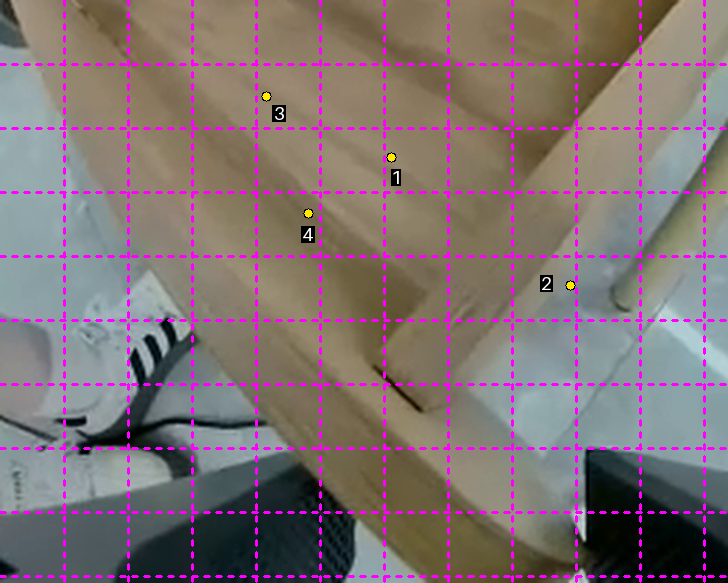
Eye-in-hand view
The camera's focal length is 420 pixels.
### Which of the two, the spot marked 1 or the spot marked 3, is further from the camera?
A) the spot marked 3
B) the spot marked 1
A

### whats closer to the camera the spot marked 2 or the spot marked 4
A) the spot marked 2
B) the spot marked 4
B

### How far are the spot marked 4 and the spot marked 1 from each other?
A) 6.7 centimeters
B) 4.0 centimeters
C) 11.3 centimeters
B

